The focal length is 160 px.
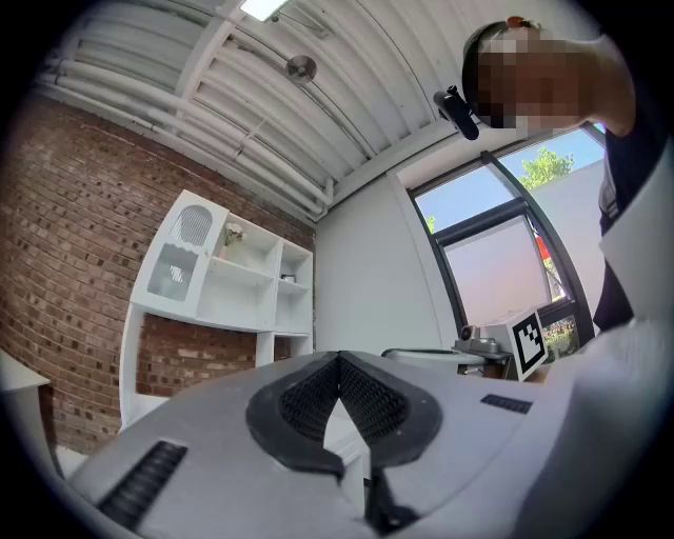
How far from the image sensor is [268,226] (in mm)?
1487

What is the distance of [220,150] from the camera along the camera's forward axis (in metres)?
0.976

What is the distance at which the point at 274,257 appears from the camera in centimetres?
110.5

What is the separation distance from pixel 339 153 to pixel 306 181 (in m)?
0.549

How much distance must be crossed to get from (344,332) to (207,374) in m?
1.029

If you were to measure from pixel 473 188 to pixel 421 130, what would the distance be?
80.2 cm

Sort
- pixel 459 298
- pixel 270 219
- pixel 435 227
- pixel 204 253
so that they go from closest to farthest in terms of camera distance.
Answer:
1. pixel 204 253
2. pixel 459 298
3. pixel 435 227
4. pixel 270 219

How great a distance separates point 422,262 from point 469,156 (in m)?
1.379

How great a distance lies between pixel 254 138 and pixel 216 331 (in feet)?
5.356

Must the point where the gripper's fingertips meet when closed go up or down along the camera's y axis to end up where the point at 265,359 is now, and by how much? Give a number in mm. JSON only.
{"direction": "down", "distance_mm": 488}

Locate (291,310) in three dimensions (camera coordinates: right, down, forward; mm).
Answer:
(-381, 342, 1236)

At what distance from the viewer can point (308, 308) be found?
114.5 centimetres

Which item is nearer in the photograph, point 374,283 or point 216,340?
point 216,340

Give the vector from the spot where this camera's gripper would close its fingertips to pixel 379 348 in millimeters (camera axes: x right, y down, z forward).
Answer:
(285, 526, 936)

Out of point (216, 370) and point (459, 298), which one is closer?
point (216, 370)

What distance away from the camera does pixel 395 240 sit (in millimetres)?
1246

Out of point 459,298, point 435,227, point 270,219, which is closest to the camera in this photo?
point 459,298

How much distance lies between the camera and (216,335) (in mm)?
836

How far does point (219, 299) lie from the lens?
2.889 feet

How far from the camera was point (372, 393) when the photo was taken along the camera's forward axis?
70 mm

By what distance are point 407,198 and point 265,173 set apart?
1288 millimetres

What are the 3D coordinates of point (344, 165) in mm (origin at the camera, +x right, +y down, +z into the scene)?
(75, -1186, 1670)

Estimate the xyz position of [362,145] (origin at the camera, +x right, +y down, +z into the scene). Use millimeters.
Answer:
(260, -1306, 1456)

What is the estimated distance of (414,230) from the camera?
1.158m

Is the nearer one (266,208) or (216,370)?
(216,370)

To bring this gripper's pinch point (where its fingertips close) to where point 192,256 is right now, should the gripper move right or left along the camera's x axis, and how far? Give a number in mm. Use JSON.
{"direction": "left", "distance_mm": 740}

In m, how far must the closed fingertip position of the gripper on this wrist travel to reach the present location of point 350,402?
0.042
